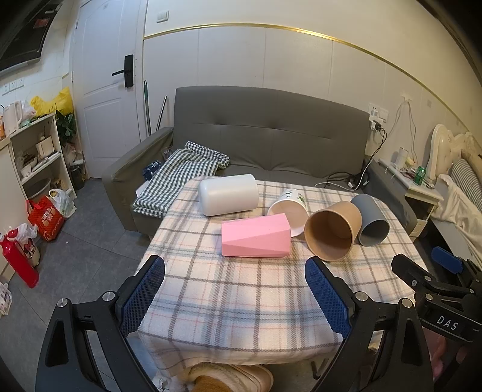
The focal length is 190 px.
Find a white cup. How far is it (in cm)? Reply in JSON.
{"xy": [229, 197], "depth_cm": 32.6}
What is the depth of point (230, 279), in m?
0.245
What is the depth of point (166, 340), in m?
0.168
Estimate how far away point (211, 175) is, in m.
0.835
